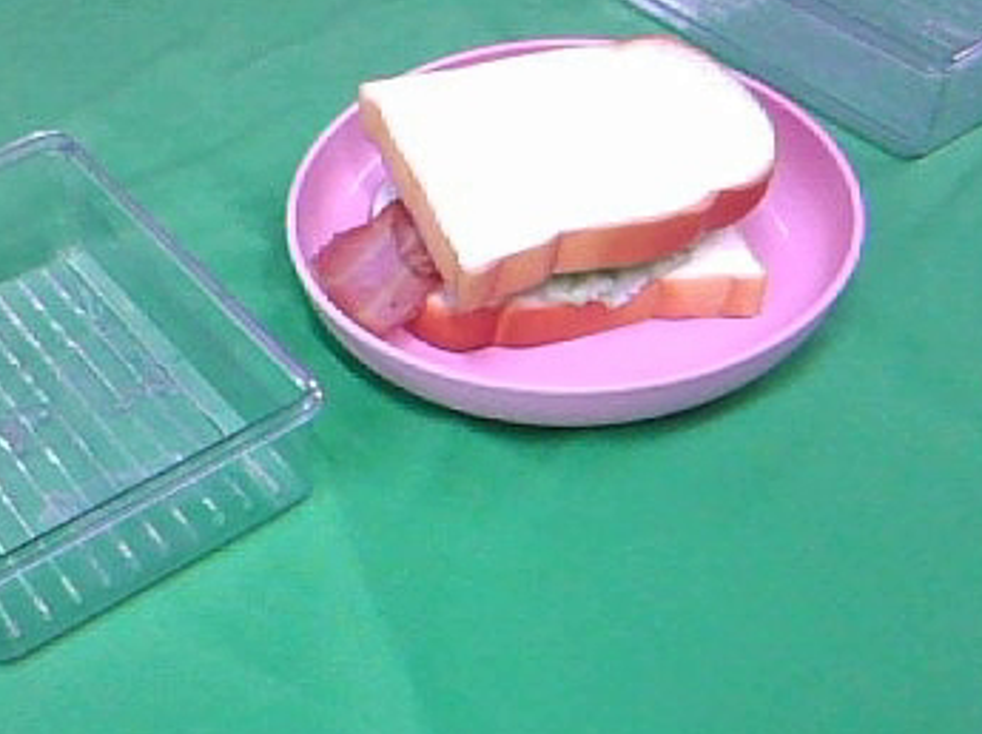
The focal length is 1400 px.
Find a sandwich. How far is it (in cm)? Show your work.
Location: (573, 192)
Endpoints: (368, 220), (772, 164)
Size in pixels = √((772 − 368)² + (220 − 164)²) = 408 px
Physical size ≈ 14.4 cm
Depth = focal length × physical size ÷ size in pixels = 1400 × 14.4 ÷ 408 = 49.4 cm
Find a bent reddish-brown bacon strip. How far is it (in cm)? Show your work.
Location: (377, 271)
Endpoints: (333, 301), (423, 247)
Size in pixels = √((423 − 333)² + (301 − 247)²) = 105 px
Physical size ≈ 3.8 cm
Depth = focal length × physical size ÷ size in pixels = 1400 × 3.8 ÷ 105 = 50.7 cm
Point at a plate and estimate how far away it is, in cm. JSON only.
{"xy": [656, 368], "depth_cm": 50.1}
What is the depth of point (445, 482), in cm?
47.9
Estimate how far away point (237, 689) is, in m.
0.43
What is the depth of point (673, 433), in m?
0.49
